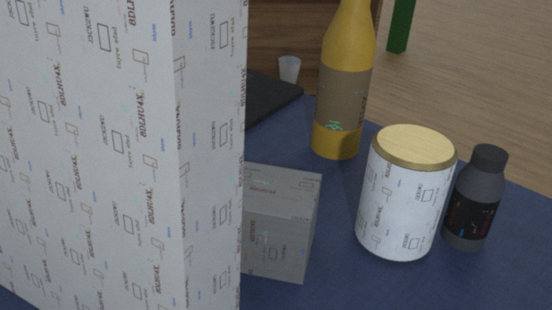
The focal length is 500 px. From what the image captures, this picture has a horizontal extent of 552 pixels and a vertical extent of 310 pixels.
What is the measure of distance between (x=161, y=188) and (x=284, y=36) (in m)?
1.496

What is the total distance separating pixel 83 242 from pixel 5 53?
0.395 ft

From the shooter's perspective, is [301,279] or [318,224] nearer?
[301,279]

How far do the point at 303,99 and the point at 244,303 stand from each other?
389 mm

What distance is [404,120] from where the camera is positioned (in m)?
2.182

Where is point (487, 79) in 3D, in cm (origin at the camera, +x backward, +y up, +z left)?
(-262.7, 39.9, -110.8)

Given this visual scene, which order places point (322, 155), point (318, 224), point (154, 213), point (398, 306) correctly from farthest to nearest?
point (322, 155)
point (318, 224)
point (398, 306)
point (154, 213)

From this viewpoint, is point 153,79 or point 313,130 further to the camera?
point 313,130

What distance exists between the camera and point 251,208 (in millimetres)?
404

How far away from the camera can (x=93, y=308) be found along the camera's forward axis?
34.5 cm

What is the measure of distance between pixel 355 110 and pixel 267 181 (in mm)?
184

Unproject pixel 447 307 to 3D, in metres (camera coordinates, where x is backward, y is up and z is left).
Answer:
(-0.423, -0.129, -0.145)

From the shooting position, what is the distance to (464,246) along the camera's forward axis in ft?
1.574

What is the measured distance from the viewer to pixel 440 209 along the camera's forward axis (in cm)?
44.2

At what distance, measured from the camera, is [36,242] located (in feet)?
1.129

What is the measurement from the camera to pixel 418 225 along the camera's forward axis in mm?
437

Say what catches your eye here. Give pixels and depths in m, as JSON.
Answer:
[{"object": "bottle", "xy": [475, 198], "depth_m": 0.451}, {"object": "can", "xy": [404, 191], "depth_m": 0.419}]

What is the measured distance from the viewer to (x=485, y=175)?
0.443m
